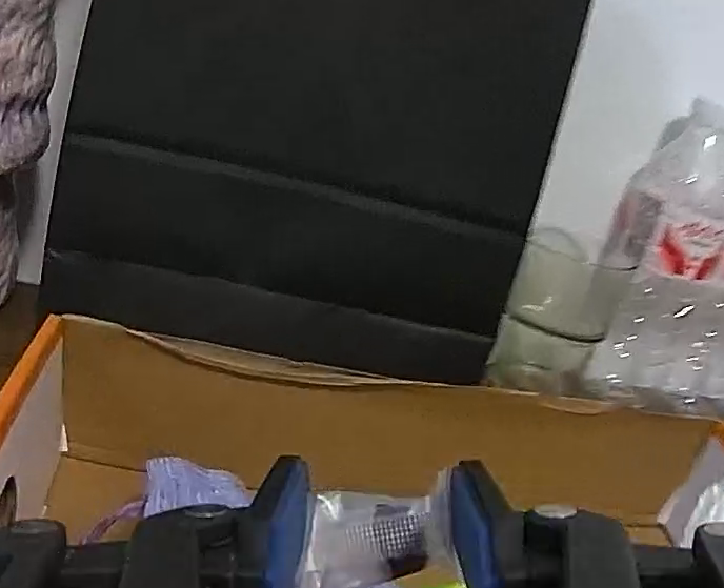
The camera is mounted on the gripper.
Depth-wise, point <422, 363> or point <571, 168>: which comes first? Point <422, 363>
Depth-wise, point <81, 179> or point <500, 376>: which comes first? Point <81, 179>
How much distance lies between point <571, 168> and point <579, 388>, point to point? ~16 cm
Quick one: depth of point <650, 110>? ~53 cm
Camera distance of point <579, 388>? ~54 cm
